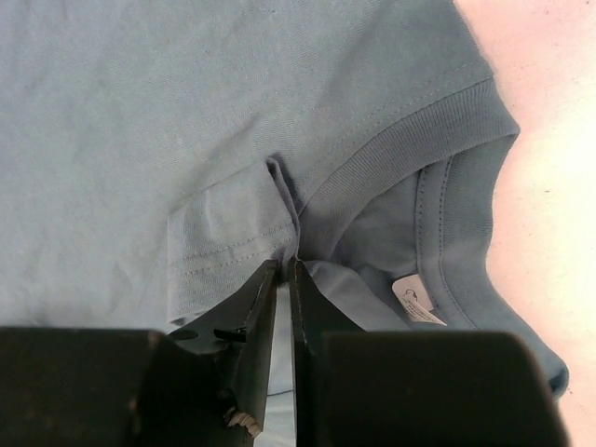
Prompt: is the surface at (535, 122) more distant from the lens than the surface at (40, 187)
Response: No.

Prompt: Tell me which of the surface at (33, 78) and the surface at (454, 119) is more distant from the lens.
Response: surface at (33, 78)

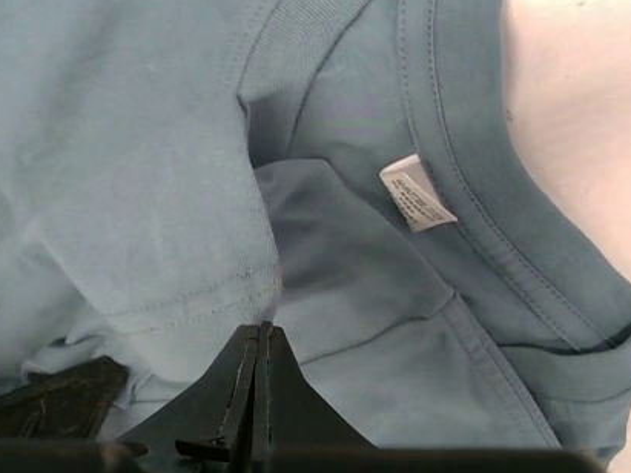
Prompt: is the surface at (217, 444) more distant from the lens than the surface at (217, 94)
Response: No.

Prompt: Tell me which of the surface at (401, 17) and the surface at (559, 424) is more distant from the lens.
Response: surface at (559, 424)

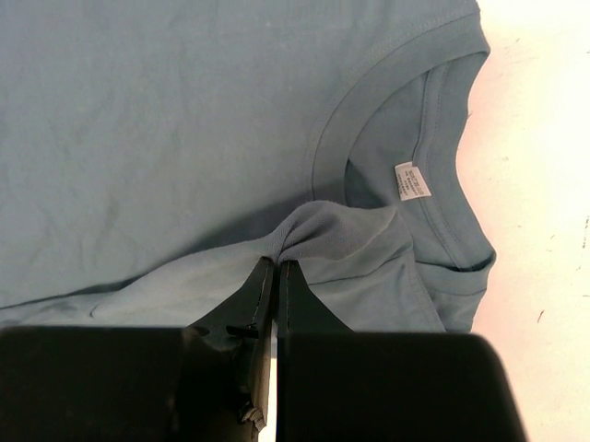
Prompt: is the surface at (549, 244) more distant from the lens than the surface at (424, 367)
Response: Yes.

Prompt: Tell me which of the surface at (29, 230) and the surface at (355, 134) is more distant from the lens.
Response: surface at (29, 230)

